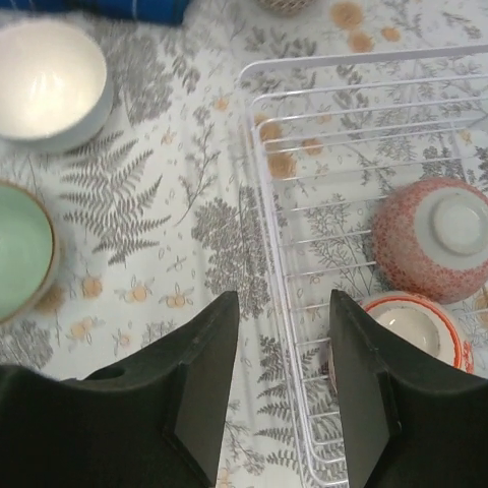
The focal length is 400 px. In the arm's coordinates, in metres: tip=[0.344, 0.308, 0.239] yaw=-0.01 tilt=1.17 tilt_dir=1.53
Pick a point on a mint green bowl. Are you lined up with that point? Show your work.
Mint green bowl: pixel (9, 253)
Where the gripper would land if it went straight down: (267, 341)
Gap right in the image ≈ -0.237 m
Gap up in the image ≈ 0.075 m
Image right, in the arm's axes = (cos(yaw), sin(yaw)) = (cos(-0.01), sin(-0.01)) = (1.000, -0.010)
Image up, in the arm's axes = (-sin(yaw), cos(yaw)) = (0.010, 1.000)
Move = gap right * image right + gap up * image up = -0.237 * (1.000, -0.010) + 0.075 * (0.010, 1.000) = (-0.236, 0.077) m
New position = tip + move = (0.344, 0.308) + (-0.236, 0.077) = (0.108, 0.385) m
Distance to move = sqrt((-0.236)^2 + 0.077^2) = 0.248 m
Lined up (within 0.02 m)? 0.248 >= 0.02, so no
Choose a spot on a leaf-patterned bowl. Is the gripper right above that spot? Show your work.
Leaf-patterned bowl: pixel (439, 229)
Where the gripper would land if it went straight down: (267, 341)
Gap right in the image ≈ 0.129 m
Gap up in the image ≈ 0.080 m
Image right, in the arm's axes = (cos(yaw), sin(yaw)) = (cos(-0.01), sin(-0.01)) = (1.000, -0.010)
Image up, in the arm's axes = (-sin(yaw), cos(yaw)) = (0.010, 1.000)
Move = gap right * image right + gap up * image up = 0.129 * (1.000, -0.010) + 0.080 * (0.010, 1.000) = (0.130, 0.079) m
New position = tip + move = (0.344, 0.308) + (0.130, 0.079) = (0.474, 0.387) m
Distance to move = sqrt(0.130^2 + 0.079^2) = 0.152 m
Lined up (within 0.02 m)? 0.152 >= 0.02, so no
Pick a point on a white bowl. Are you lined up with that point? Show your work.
White bowl: pixel (37, 85)
Where the gripper would land if it went straight down: (267, 341)
Gap right in the image ≈ -0.228 m
Gap up in the image ≈ 0.236 m
Image right, in the arm's axes = (cos(yaw), sin(yaw)) = (cos(-0.01), sin(-0.01)) = (1.000, -0.010)
Image up, in the arm's axes = (-sin(yaw), cos(yaw)) = (0.010, 1.000)
Move = gap right * image right + gap up * image up = -0.228 * (1.000, -0.010) + 0.236 * (0.010, 1.000) = (-0.226, 0.238) m
New position = tip + move = (0.344, 0.308) + (-0.226, 0.238) = (0.118, 0.546) m
Distance to move = sqrt((-0.226)^2 + 0.238^2) = 0.328 m
Lined up (within 0.02 m)? 0.328 >= 0.02, so no
